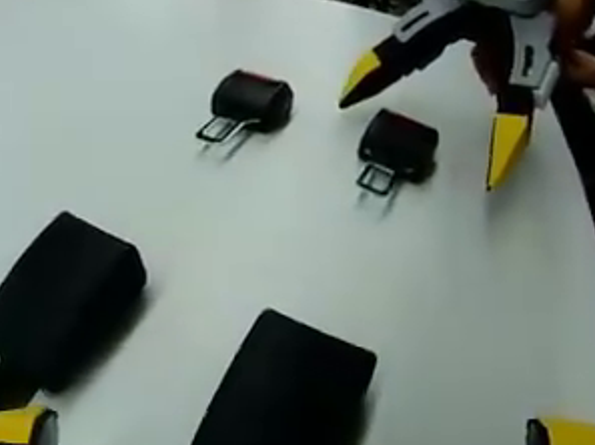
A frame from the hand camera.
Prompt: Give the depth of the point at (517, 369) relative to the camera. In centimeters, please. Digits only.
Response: 18.7

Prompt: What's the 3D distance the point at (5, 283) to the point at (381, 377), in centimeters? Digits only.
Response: 17.0

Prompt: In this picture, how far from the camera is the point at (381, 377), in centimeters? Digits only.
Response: 17.8

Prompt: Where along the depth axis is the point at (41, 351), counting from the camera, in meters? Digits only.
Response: 0.138

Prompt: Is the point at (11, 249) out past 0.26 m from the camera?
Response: Nope.

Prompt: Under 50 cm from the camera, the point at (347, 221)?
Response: Yep.

